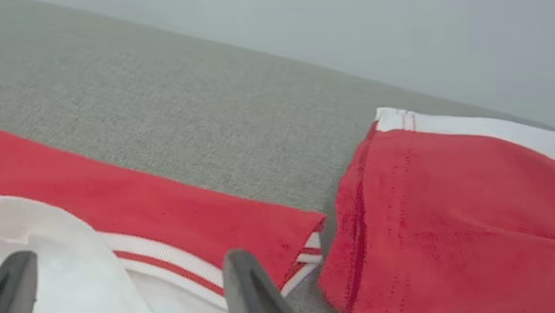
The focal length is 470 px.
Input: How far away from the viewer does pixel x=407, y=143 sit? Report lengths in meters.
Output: ~0.255 m.
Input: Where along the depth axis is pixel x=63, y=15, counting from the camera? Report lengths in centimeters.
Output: ~38.5 cm.
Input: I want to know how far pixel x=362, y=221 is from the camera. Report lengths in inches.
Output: ~9.0 in.
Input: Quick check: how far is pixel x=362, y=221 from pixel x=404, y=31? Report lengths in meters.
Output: ~0.396 m.
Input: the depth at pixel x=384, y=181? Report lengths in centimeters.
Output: ~24.1 cm.
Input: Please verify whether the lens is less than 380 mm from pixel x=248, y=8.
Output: Nope.
